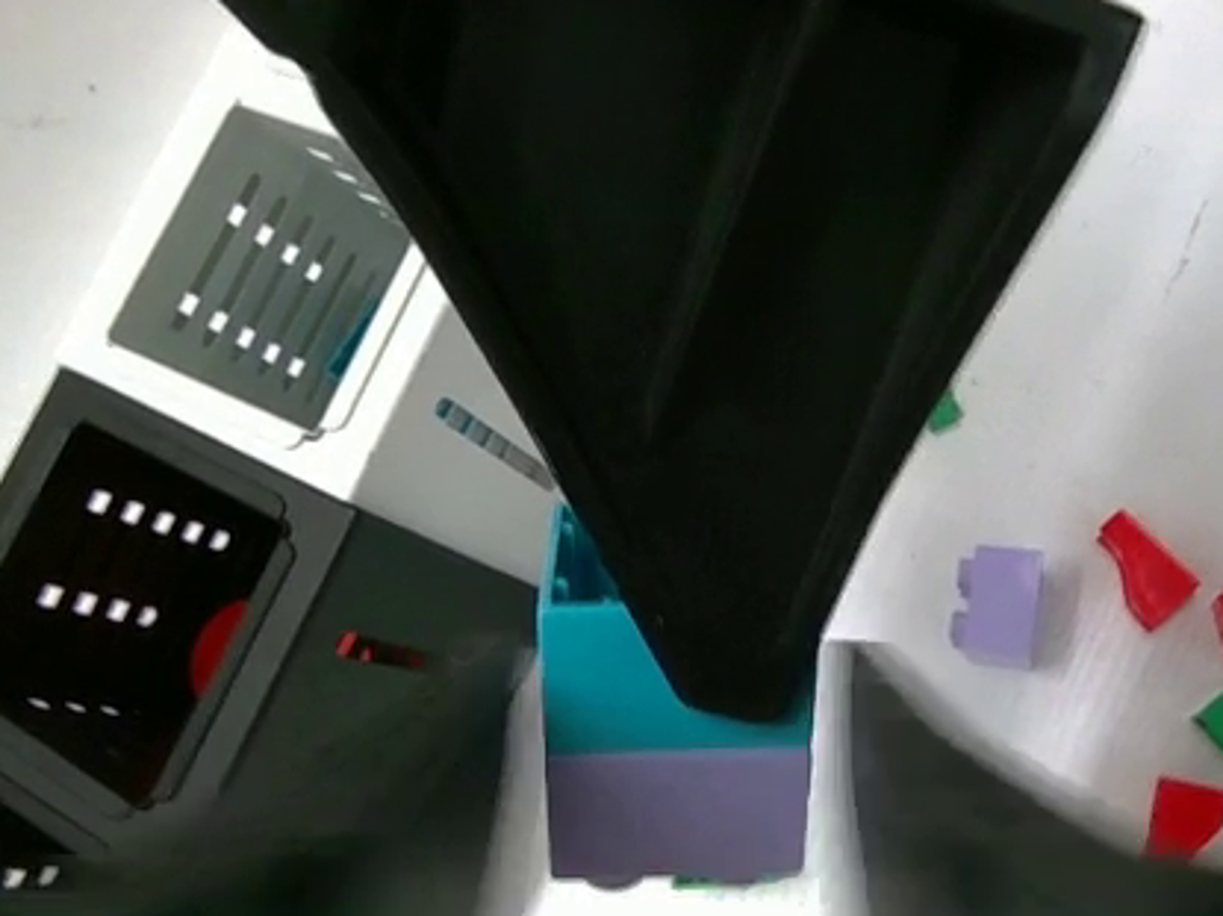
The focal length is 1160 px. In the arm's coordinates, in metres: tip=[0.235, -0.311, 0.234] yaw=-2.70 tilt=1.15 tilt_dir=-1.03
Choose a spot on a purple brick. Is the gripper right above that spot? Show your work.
Purple brick: at (682, 805)
Spot straight below the gripper: (673, 665)
Gap right in the image ≈ 0.004 m
Gap up in the image ≈ -0.018 m
Image right, in the arm's axes = (cos(yaw), sin(yaw)) = (cos(-2.70), sin(-2.70)) = (-0.904, -0.427)
Image up, in the arm's axes = (-sin(yaw), cos(yaw)) = (0.427, -0.904)
Move = gap right * image right + gap up * image up = 0.004 * (-0.904, -0.427) + (-0.018) * (0.427, -0.904) = (-0.011, 0.015) m
Goal = tip + move = (0.235, -0.311) + (-0.011, 0.015) = (0.224, -0.296) m
Distance to move = sqrt((-0.011)^2 + 0.015^2) = 0.019 m
Lined up (within 0.02 m)? 0.019 < 0.02, so yes
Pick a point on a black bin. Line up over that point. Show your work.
Black bin: at (116, 581)
Spot straight below the gripper: (673, 665)
Gap right in the image ≈ -0.206 m
Gap up in the image ≈ 0.050 m
Image right, in the arm's axes = (cos(yaw), sin(yaw)) = (cos(-2.70), sin(-2.70)) = (-0.904, -0.427)
Image up, in the arm's axes = (-sin(yaw), cos(yaw)) = (0.427, -0.904)
Move = gap right * image right + gap up * image up = -0.206 * (-0.904, -0.427) + 0.050 * (0.427, -0.904) = (0.208, 0.043) m
Goal = tip + move = (0.235, -0.311) + (0.208, 0.043) = (0.443, -0.268) m
Distance to move = sqrt(0.208^2 + 0.043^2) = 0.212 m
Lined up to begin with (within 0.02 m)? 0.212 >= 0.02, so no
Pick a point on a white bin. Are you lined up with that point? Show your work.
White bin: at (266, 290)
Spot straight below the gripper: (673, 665)
Gap right in the image ≈ -0.166 m
Gap up in the image ≈ 0.138 m
Image right, in the arm's axes = (cos(yaw), sin(yaw)) = (cos(-2.70), sin(-2.70)) = (-0.904, -0.427)
Image up, in the arm's axes = (-sin(yaw), cos(yaw)) = (0.427, -0.904)
Move = gap right * image right + gap up * image up = -0.166 * (-0.904, -0.427) + 0.138 * (0.427, -0.904) = (0.209, -0.054) m
Goal = tip + move = (0.235, -0.311) + (0.209, -0.054) = (0.444, -0.365) m
Distance to move = sqrt(0.209^2 + (-0.054)^2) = 0.216 m
Lined up (within 0.02 m)? 0.216 >= 0.02, so no
